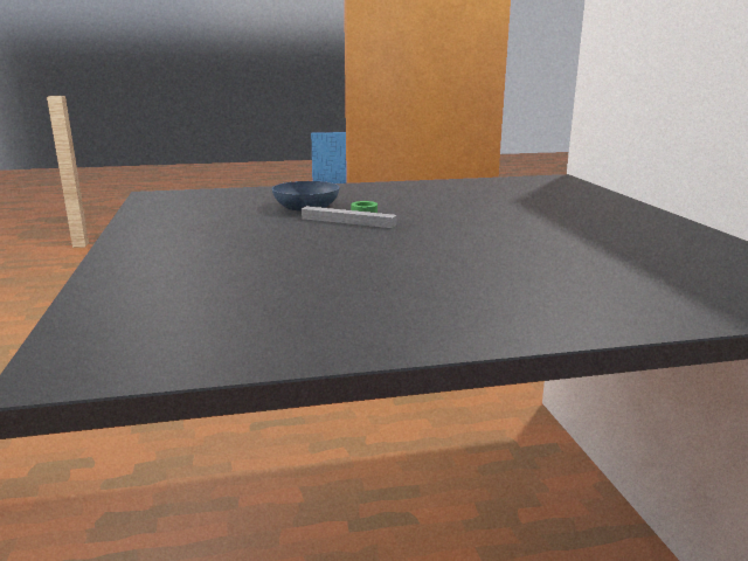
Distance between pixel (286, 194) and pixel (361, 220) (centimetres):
15.9 cm
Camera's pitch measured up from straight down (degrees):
70°
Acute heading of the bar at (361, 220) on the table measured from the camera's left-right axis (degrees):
21°
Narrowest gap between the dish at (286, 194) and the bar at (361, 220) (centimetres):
1.8 cm
